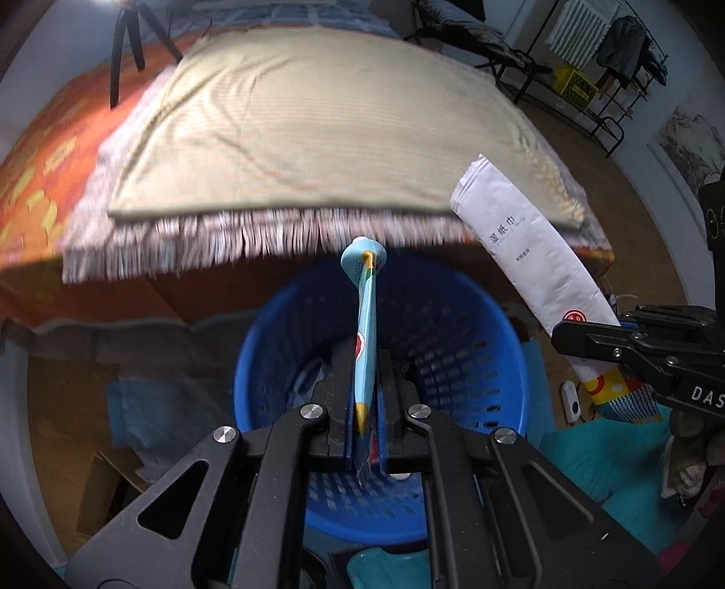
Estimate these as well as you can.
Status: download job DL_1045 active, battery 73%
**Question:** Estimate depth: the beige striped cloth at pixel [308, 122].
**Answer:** 0.222 meters

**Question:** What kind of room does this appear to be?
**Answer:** It appears to be a bedroom.

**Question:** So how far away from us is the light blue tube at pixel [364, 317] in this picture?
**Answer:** 0.102 meters

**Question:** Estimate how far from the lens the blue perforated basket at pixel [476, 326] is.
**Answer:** 0.272 meters

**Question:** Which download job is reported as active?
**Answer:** DL_1045

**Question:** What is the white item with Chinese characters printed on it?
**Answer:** It is a long, slim white packet labelled as a wet wipe.

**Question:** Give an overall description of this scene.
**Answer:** Black gripper jaws hold a slim light blue packet over a blue plastic basket, while another gripper at the right holds a white packet. Behind the basket is a bed covered with a cream blanket and an orange patterned cover. A rack with clothes stands in the background.

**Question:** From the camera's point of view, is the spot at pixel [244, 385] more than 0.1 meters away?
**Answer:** yes

